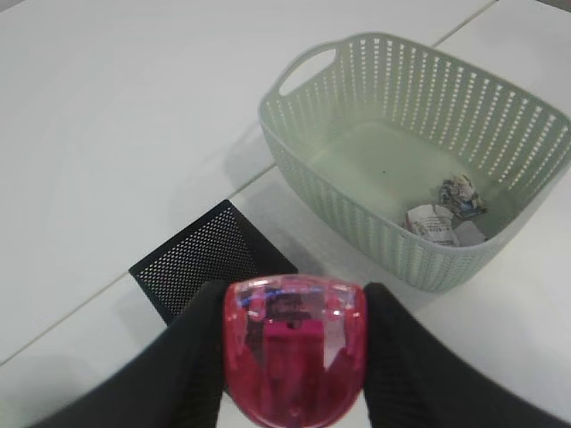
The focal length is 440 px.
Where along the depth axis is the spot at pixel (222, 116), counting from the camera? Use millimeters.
488 millimeters
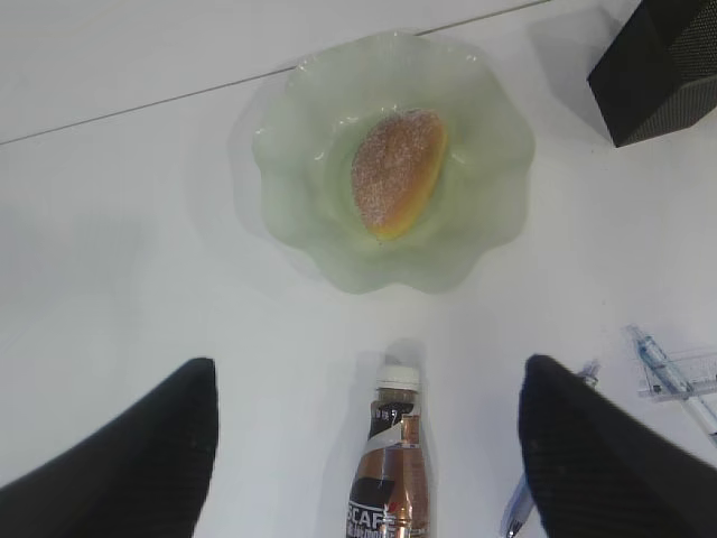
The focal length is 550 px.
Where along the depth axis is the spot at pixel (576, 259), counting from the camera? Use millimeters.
463 millimeters
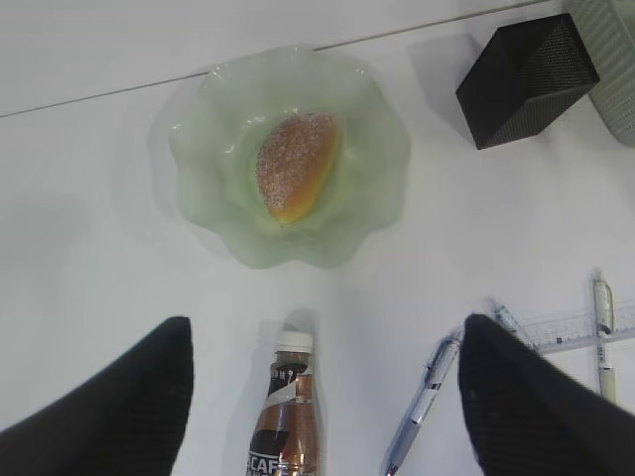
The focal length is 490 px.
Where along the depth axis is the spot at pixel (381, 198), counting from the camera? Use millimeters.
463 millimeters
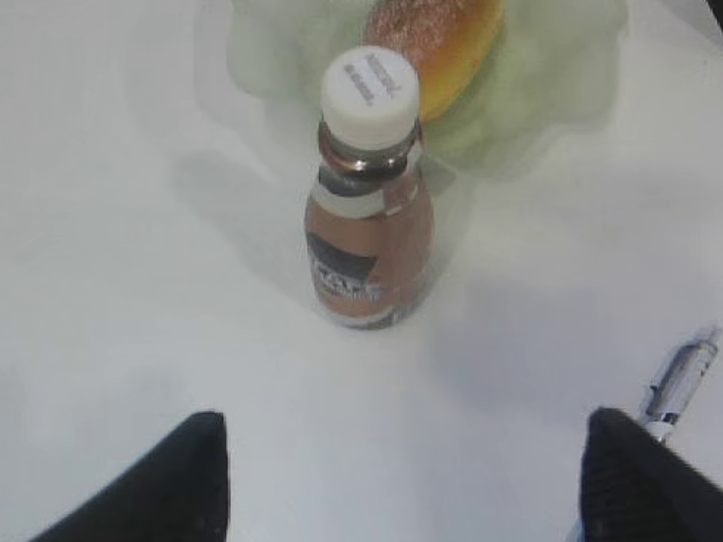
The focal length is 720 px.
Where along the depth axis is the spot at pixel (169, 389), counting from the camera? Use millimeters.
361 millimeters
